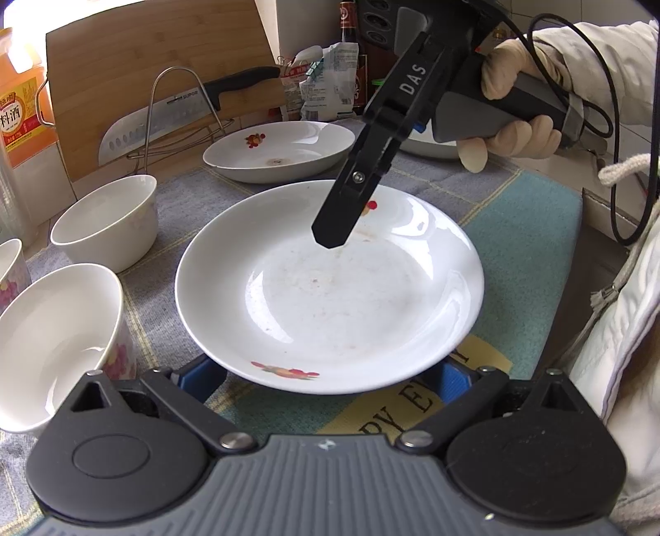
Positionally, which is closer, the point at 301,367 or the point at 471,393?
the point at 471,393

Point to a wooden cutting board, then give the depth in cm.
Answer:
(154, 71), 30.2 cm

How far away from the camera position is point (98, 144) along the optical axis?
0.283 meters

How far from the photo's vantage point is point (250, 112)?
41.6 centimetres

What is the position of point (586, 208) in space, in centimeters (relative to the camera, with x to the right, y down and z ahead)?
(39.7, -10.3, 33.4)

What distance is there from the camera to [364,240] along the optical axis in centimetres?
22.4

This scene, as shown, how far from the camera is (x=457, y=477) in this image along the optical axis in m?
0.045

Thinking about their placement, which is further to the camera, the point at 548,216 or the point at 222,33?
the point at 222,33

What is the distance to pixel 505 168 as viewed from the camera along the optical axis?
1.160 ft

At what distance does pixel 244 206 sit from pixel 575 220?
0.351 metres

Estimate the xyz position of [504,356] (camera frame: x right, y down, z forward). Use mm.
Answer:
(102, 46, 151)

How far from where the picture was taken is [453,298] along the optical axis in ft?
0.499

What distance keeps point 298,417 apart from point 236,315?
67 mm

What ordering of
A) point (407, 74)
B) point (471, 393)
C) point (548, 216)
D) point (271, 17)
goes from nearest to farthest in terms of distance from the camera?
point (471, 393) < point (407, 74) < point (548, 216) < point (271, 17)

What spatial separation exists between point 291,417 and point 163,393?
0.243ft

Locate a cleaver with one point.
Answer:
(165, 120)

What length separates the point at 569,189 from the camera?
32.6cm

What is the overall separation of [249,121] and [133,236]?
16.43 inches

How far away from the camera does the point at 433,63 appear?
0.102 meters
